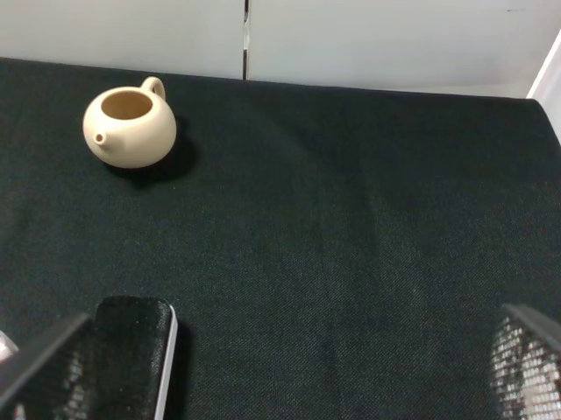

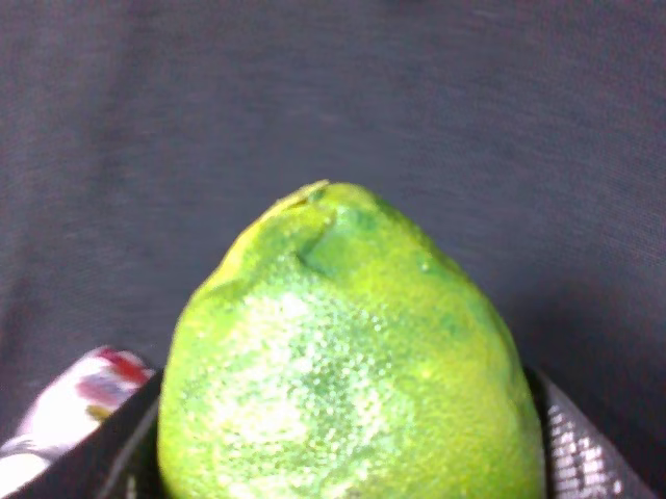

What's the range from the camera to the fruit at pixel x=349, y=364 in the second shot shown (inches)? 3.4
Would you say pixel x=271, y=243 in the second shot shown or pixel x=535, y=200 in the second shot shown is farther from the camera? pixel x=535, y=200 in the second shot shown
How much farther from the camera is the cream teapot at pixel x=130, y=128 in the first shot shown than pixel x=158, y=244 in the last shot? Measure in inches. 7.9
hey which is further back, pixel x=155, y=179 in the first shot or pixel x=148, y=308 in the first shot pixel x=155, y=179 in the first shot
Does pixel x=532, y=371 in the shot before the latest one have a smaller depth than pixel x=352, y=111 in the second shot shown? Yep.
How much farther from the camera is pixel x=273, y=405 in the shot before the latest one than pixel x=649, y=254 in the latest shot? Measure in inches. 4.8
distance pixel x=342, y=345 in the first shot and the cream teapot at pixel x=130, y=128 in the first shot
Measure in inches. 10.4
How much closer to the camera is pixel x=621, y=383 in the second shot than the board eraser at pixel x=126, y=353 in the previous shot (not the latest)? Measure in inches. 3.5
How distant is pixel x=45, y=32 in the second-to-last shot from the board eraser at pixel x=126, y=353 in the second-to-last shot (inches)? 16.8
